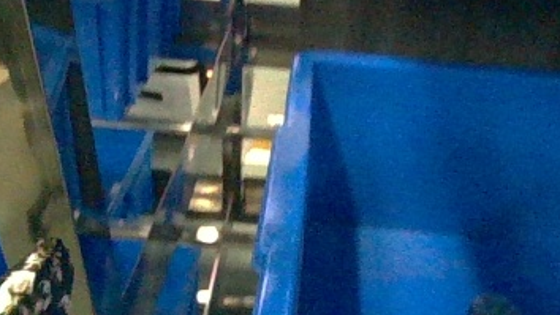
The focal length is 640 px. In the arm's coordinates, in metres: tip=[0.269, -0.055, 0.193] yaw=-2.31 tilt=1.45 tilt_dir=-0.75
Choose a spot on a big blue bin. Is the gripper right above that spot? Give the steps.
Big blue bin: pixel (298, 239)
Going straight down, the gripper lands: below the image
Gap right in the image ≈ 0.008 m
Gap up in the image ≈ 0.151 m
Image right, in the arm's axes = (cos(yaw), sin(yaw)) = (cos(-2.31), sin(-2.31)) = (-0.674, -0.739)
Image up, in the arm's axes = (-sin(yaw), cos(yaw)) = (0.739, -0.674)
Move = gap right × image right + gap up × image up = 0.008 × (-0.674, -0.739) + 0.151 × (0.739, -0.674) = (0.106, -0.108) m
Goal = tip + move = (0.269, -0.055) + (0.106, -0.108) = (0.375, -0.163) m
Length of the move = √(0.106² + (-0.108)²) = 0.151 m
Lined up (within 0.02 m)? 0.151 ≥ 0.02, so no
